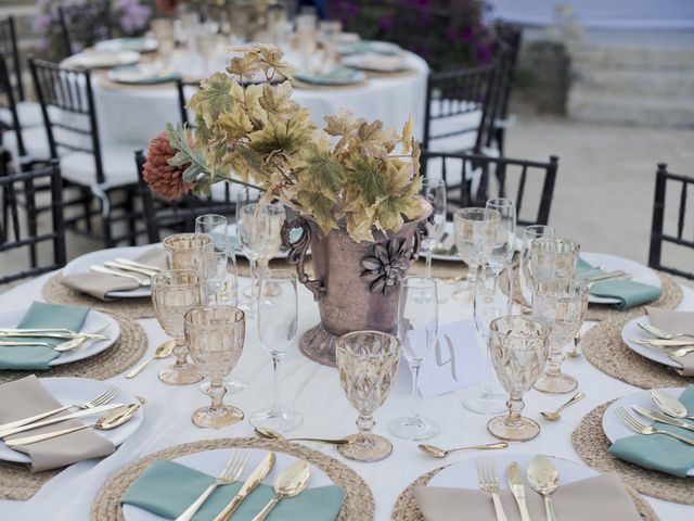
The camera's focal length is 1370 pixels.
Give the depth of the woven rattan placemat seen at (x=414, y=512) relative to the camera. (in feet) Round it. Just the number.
6
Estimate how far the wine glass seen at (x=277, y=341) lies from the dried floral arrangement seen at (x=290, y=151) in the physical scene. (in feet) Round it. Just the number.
1
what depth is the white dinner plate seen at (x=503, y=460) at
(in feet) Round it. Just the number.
6
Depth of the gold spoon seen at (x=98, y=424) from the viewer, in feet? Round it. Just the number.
7
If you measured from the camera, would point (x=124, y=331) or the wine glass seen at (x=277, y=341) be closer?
wine glass seen at (x=277, y=341)
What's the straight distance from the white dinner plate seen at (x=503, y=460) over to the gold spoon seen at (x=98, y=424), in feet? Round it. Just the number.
2
